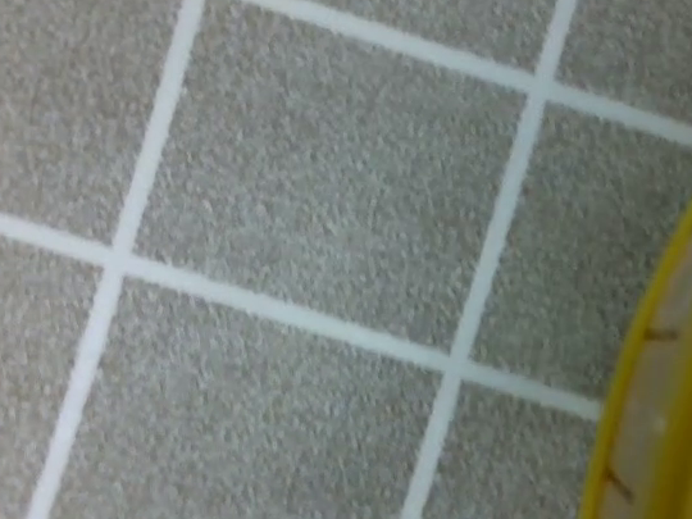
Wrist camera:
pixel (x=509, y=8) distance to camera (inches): 5.9
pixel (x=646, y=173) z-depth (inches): 5.7
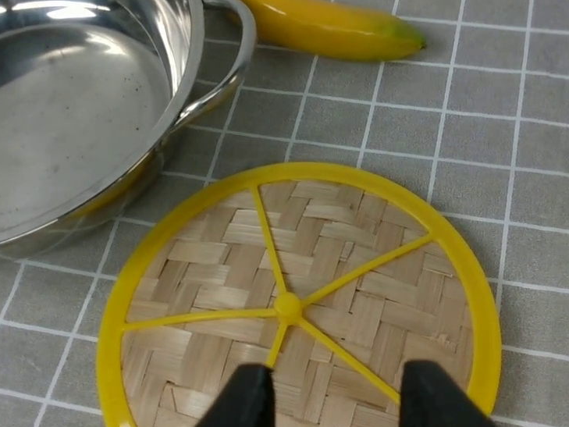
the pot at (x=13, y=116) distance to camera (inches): 20.1
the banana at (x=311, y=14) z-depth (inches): 18.9
